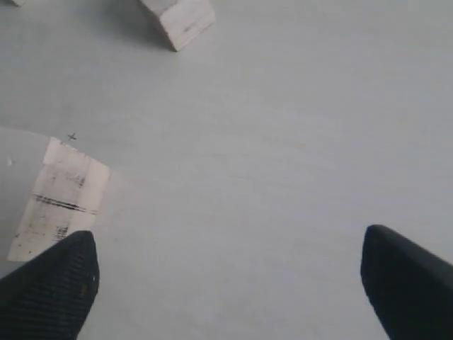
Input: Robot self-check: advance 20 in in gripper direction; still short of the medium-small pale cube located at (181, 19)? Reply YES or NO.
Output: NO
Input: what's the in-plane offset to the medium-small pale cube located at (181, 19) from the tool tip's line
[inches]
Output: Pointing the fingers straight at the medium-small pale cube located at (181, 19) calls for a shift of 1.4 in left and 3.1 in up.
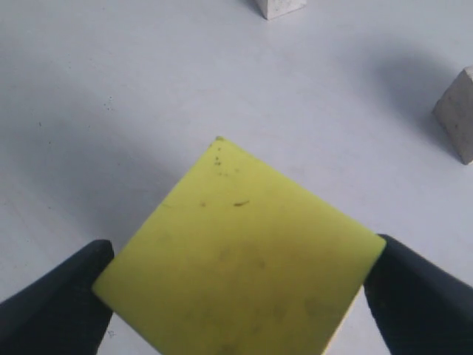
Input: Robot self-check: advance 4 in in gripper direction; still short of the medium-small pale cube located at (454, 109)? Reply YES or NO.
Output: YES
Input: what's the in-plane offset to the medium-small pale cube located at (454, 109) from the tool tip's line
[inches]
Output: Pointing the fingers straight at the medium-small pale cube located at (454, 109) calls for a shift of 5.9 in right and 0.8 in up.
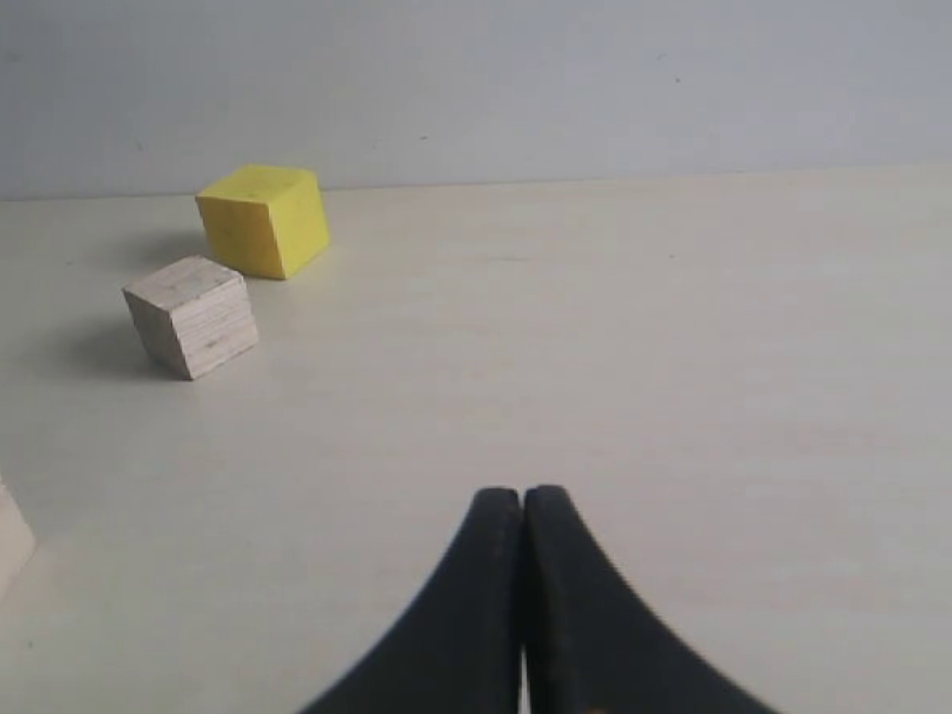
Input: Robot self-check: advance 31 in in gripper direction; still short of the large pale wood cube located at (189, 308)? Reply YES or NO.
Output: NO
